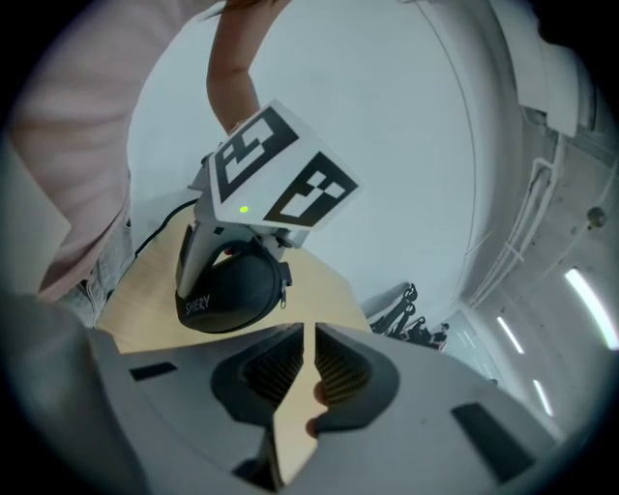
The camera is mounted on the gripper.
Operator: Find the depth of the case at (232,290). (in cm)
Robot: 12.2 cm
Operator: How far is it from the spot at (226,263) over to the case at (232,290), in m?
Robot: 0.026 m
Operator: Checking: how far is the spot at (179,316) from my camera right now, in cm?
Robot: 13.4 cm
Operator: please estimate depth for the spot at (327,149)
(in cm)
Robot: 7.8 cm
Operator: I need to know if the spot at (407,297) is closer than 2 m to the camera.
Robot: yes
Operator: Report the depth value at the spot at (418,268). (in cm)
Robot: 127.3 cm
